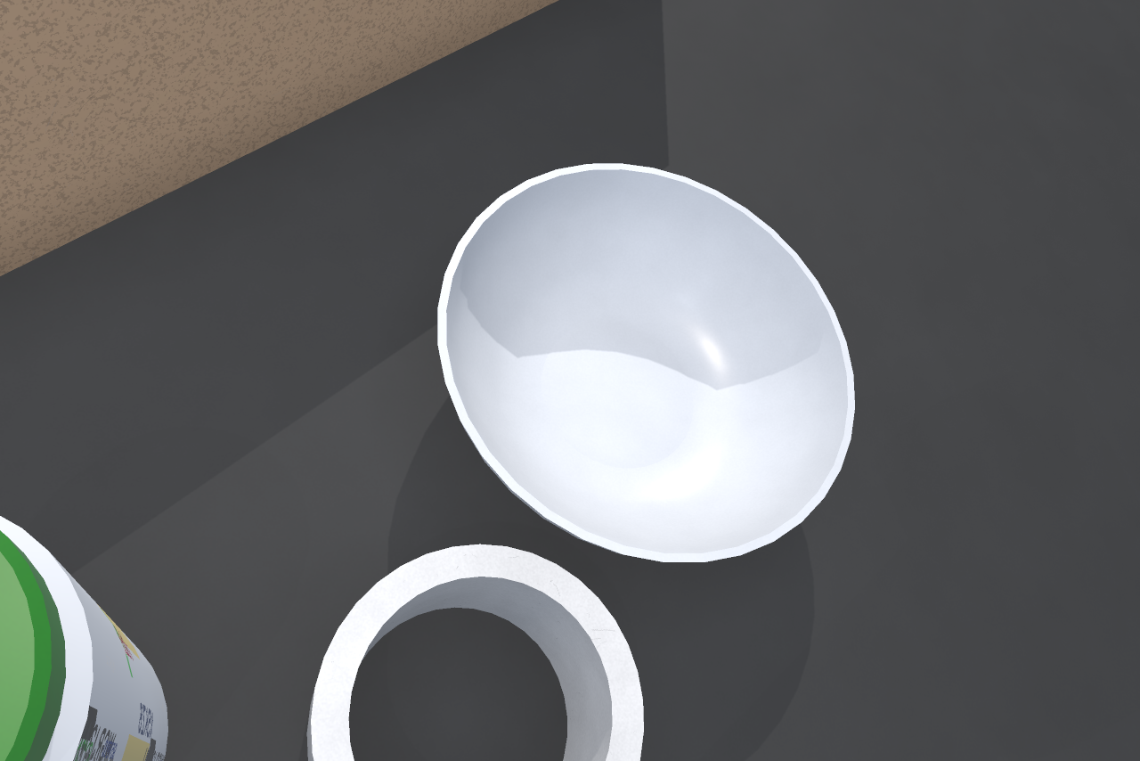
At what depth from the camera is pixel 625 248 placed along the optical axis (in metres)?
0.374

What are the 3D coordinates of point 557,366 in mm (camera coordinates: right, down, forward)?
(-5, -6, 357)

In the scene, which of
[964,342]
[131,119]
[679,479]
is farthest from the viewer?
[964,342]

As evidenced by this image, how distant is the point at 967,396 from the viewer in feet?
1.370

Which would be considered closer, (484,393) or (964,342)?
(484,393)

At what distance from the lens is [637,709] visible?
0.265m

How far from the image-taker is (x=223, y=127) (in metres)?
0.339

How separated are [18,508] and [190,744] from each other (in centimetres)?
9.4

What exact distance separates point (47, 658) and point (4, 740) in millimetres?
13

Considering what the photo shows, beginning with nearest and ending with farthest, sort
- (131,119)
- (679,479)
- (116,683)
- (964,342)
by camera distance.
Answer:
(116,683) → (131,119) → (679,479) → (964,342)

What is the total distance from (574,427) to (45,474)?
0.183m

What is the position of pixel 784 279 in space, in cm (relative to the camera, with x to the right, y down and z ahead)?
(8.8, -4.1, 36.4)

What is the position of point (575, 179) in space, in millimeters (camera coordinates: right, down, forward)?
(2, -79, 348)

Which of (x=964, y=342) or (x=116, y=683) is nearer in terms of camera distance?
(x=116, y=683)

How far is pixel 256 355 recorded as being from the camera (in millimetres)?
328

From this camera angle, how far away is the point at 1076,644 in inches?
14.81

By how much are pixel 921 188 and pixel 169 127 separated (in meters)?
0.363

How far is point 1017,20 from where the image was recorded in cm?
56.2

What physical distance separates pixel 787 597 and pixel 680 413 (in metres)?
0.083

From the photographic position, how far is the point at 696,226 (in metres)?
0.371

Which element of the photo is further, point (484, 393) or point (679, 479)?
point (679, 479)

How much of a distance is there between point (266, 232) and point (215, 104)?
0.165 feet

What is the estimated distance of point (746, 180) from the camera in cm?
43.6
